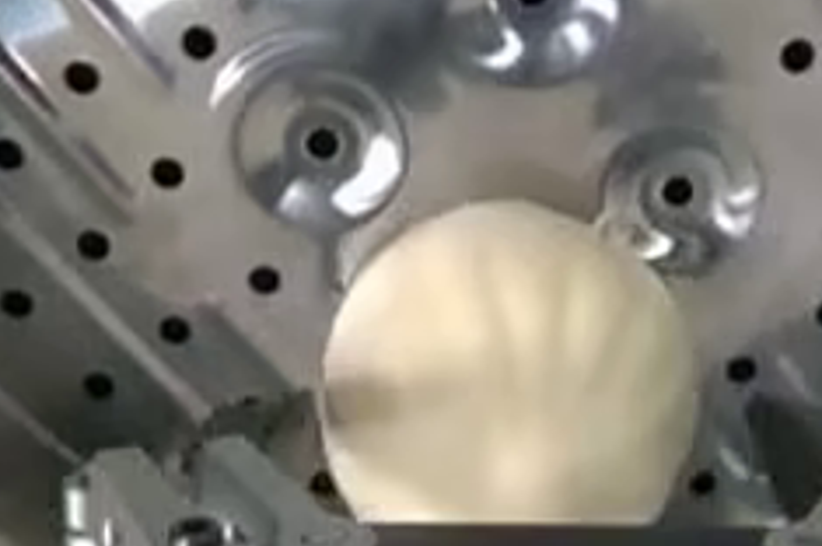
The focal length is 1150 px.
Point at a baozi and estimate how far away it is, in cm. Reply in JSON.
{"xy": [505, 369], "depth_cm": 22.4}
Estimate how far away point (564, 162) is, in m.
0.234
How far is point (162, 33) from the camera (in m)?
0.222
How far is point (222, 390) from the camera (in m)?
0.252
